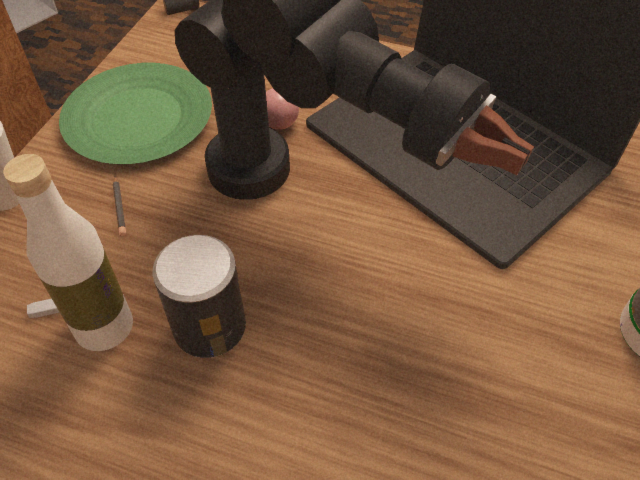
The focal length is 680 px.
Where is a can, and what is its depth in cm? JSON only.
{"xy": [200, 295], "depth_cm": 58.6}
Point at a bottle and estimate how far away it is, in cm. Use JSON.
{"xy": [69, 259], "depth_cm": 56.5}
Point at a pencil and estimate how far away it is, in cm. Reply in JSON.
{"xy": [119, 207], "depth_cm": 78.3}
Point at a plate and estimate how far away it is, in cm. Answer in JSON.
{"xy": [135, 113], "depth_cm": 88.7}
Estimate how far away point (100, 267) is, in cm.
60.0
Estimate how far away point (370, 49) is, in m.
0.58
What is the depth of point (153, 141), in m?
0.85
